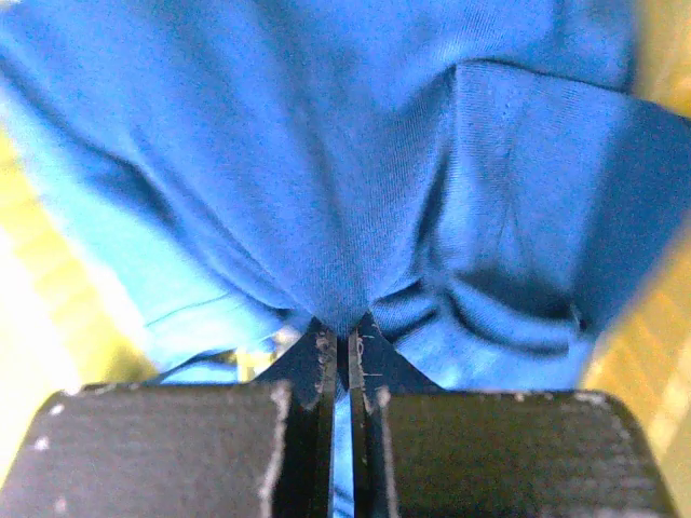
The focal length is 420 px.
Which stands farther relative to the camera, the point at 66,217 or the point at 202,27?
the point at 66,217

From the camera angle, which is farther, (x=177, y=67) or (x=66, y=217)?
(x=66, y=217)

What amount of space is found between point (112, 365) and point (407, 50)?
182mm

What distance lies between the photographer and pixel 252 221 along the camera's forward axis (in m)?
0.142

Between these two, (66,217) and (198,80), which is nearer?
(198,80)

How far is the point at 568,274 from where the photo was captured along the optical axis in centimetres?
15.4

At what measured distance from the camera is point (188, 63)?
4.98 inches

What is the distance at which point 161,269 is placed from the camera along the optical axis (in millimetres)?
165

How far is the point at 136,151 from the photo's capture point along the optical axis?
0.141 metres

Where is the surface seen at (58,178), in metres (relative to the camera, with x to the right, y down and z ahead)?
(-0.099, -0.027, 0.148)

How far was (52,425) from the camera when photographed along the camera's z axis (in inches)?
1.33

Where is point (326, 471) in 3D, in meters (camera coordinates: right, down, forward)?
(-0.003, 0.031, 0.062)

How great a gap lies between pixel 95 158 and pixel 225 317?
74 mm

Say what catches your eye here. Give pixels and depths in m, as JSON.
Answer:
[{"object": "blue t-shirt", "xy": [357, 182], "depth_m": 0.139}]

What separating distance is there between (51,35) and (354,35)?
0.088 meters

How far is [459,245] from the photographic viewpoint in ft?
0.480

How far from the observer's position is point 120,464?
0.032 metres

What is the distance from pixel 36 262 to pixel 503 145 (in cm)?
17.3
